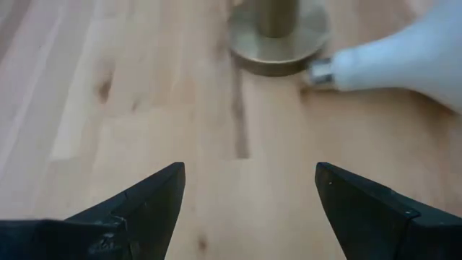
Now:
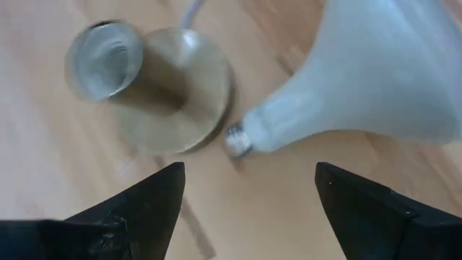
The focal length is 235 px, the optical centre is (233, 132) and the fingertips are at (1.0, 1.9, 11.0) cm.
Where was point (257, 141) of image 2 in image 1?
[338, 76]
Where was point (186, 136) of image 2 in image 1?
[273, 54]
